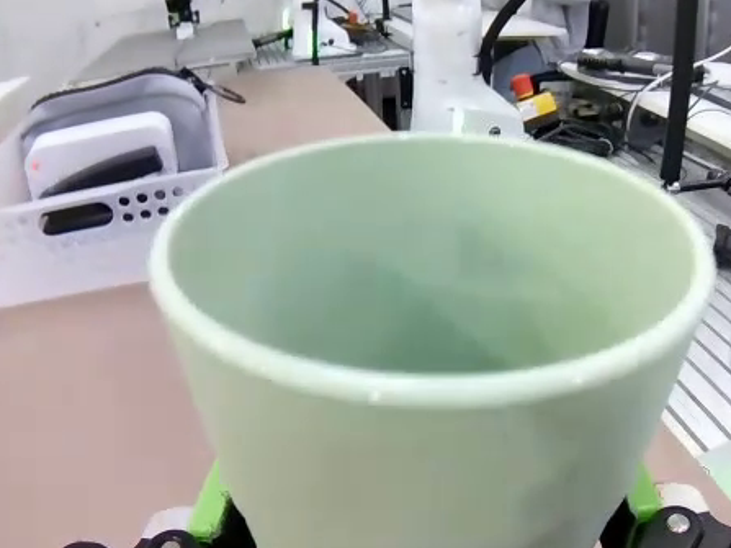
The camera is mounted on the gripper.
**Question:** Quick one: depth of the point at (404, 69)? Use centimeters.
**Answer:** about 194.4 centimeters

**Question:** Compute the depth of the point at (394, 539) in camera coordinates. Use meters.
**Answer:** about 0.071 meters

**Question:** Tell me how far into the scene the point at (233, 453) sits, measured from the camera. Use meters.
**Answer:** about 0.077 meters

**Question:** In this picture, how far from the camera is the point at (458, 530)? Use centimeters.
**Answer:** about 6.9 centimeters

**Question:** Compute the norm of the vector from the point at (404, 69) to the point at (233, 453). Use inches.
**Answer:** about 79.0 inches

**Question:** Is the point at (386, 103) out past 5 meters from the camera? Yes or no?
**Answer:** no

